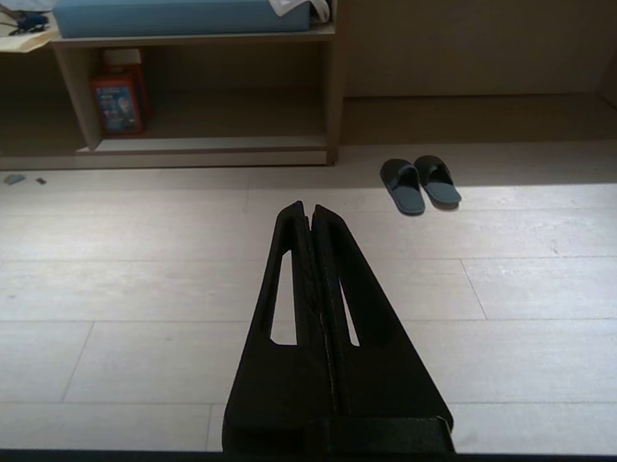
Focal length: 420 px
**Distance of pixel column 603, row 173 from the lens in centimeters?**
141.6 centimeters

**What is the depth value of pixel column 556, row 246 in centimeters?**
115.4 centimeters

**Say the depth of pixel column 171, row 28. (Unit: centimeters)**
113.0 centimeters

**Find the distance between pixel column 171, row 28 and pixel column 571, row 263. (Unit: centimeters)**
124.2 centimeters

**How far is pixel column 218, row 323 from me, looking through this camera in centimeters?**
92.6 centimeters

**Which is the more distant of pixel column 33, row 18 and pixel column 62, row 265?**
pixel column 33, row 18

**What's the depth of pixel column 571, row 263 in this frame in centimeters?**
110.6 centimeters

